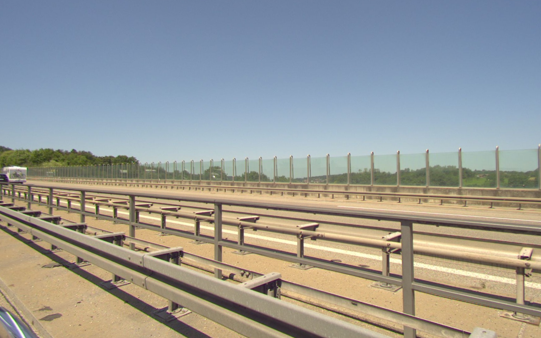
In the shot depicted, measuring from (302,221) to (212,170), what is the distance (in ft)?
90.8

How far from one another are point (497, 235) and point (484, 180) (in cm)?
1283

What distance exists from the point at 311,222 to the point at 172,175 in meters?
34.9

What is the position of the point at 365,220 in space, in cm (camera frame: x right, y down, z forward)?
(366, 192, 1257)

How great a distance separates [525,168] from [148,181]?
144ft

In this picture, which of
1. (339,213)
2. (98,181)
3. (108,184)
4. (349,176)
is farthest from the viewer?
(98,181)

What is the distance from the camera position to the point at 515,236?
29.4ft

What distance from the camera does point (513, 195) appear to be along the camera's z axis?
1852 cm

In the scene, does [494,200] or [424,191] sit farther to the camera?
[424,191]

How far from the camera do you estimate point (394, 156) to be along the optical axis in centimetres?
2359

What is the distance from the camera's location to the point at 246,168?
1345 inches

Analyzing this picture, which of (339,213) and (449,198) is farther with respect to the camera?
(449,198)

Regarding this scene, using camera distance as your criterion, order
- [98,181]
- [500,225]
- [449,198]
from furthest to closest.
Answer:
[98,181] > [449,198] > [500,225]

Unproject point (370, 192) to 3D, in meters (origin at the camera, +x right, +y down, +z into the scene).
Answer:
(7.54, 1.71, 24.47)

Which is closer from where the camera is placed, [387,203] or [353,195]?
[387,203]

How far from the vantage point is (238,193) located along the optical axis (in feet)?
114

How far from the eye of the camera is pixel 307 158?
2847cm

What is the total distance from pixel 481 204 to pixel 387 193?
19.2 feet

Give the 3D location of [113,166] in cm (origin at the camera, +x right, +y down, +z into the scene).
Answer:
(-2718, -42, 5740)

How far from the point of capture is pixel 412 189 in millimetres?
22365

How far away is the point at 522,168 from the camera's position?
18388 mm

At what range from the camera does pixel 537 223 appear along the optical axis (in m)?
12.4

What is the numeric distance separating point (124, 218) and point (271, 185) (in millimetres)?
20317
